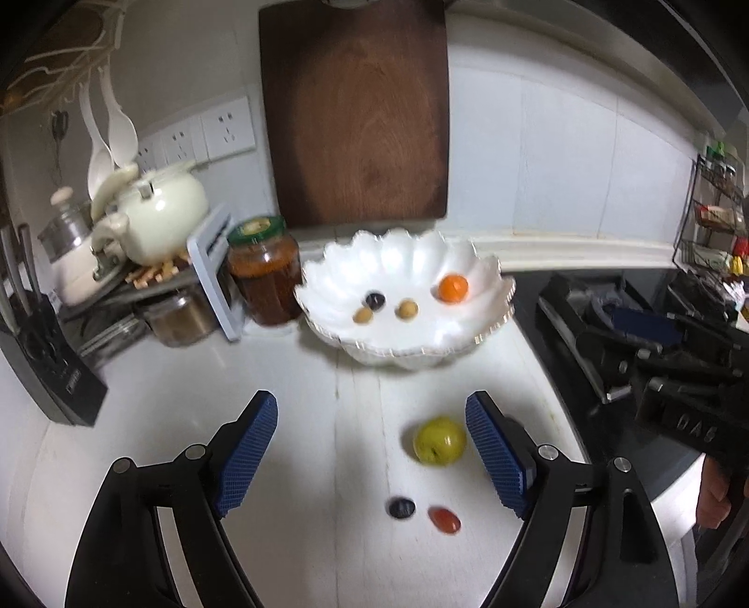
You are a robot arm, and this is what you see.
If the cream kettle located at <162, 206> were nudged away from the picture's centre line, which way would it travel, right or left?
left
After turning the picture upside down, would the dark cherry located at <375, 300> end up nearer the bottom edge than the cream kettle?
no
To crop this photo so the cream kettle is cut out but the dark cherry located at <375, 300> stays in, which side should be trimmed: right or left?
left
